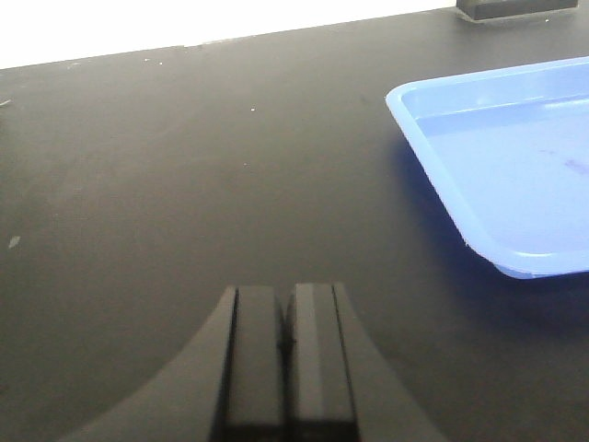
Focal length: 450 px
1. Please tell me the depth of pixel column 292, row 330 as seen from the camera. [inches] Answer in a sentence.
Seen from the camera, pixel column 292, row 330 lies at a depth of 3.7 inches.
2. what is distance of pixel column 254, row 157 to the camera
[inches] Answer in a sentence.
The image puts pixel column 254, row 157 at a depth of 16.9 inches.
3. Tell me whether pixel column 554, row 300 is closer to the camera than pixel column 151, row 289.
Yes
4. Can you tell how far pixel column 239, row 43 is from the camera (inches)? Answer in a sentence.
Pixel column 239, row 43 appears at a camera distance of 28.3 inches.
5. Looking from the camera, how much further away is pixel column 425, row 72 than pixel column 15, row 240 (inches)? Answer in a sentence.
Subtracting the depth of pixel column 15, row 240 from that of pixel column 425, row 72 gives 6.8 inches.
